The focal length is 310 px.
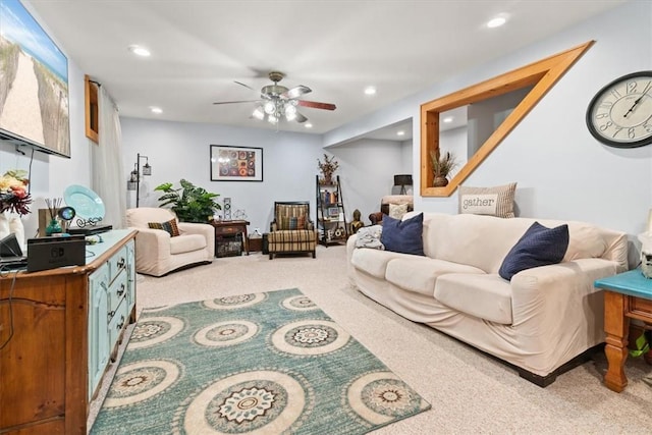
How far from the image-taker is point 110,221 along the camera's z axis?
3881 millimetres

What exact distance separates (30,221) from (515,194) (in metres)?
3.98

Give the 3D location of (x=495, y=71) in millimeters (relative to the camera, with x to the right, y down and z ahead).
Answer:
(1736, -1491, 3188)

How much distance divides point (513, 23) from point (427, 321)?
8.22 feet

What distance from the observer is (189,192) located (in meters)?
5.52

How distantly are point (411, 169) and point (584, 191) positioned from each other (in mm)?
5287

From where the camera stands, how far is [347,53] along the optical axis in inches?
119

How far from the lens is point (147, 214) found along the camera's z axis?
4.77 metres

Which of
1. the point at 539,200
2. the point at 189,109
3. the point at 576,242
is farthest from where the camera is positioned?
the point at 189,109

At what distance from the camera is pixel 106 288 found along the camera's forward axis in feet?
5.53

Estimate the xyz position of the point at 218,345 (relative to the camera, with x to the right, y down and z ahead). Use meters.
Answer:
(-0.78, 0.93, 2.26)

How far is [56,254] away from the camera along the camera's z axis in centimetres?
131

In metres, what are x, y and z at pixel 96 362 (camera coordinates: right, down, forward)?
(-1.10, 0.69, 1.50)

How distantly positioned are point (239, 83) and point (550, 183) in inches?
131

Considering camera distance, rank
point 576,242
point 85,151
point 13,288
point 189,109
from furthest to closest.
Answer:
1. point 189,109
2. point 85,151
3. point 576,242
4. point 13,288

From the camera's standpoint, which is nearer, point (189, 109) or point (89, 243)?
point (89, 243)

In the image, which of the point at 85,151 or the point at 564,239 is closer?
the point at 564,239

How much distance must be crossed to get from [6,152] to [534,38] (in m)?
4.04

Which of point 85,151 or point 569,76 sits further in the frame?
point 85,151

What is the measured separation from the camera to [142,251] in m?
4.20

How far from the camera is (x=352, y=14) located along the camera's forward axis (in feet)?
7.78

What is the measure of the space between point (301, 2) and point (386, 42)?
0.94 metres

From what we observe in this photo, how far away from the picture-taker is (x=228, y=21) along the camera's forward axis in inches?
96.1
